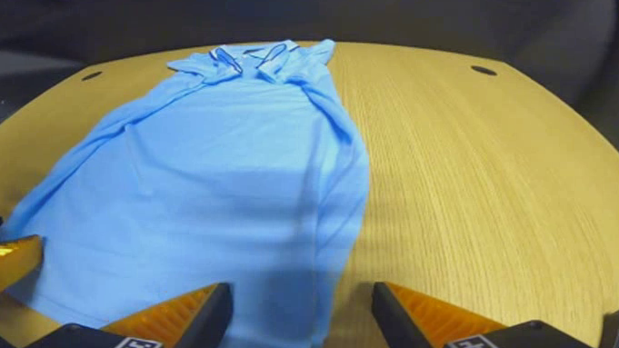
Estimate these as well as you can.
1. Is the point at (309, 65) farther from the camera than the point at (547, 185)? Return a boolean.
true
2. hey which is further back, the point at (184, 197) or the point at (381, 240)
the point at (184, 197)
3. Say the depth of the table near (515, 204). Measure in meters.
0.206 meters
